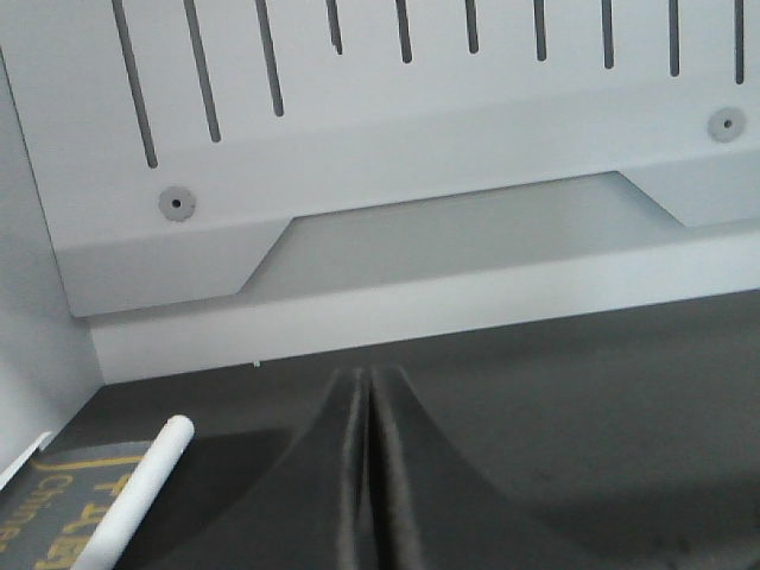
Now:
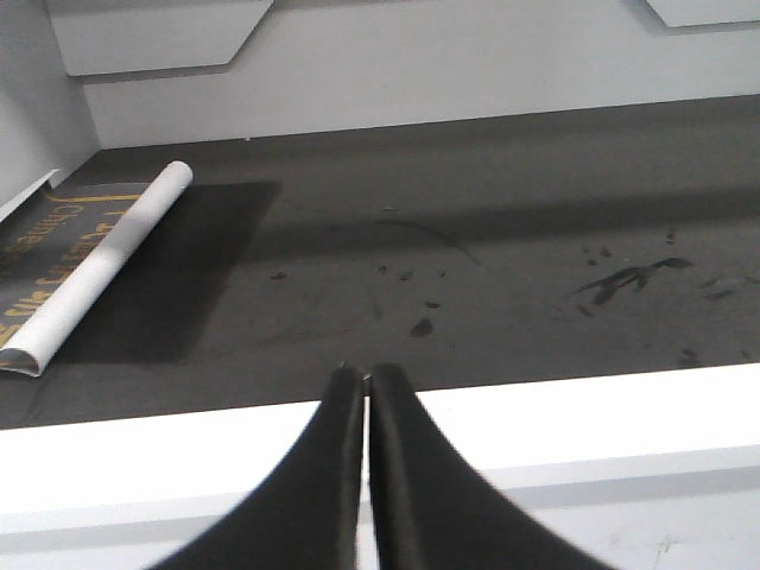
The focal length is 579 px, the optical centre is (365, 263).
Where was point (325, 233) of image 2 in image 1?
hidden
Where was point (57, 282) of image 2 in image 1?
out of view
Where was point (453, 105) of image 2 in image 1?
[471, 315]
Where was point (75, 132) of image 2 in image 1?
[75, 376]
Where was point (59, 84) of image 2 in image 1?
[62, 330]
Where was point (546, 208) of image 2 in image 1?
[597, 467]
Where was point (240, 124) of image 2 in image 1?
[249, 349]
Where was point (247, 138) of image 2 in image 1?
[256, 362]
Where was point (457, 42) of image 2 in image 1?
[469, 255]
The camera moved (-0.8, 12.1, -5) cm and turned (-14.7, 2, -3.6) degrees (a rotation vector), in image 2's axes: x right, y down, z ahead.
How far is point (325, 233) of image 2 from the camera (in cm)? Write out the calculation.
Match in image 1: hidden, so can't triangulate
Depth ≈ 63.8 cm
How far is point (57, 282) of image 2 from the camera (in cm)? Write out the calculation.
Match in image 1: out of view, so can't triangulate
Depth ≈ 58.0 cm
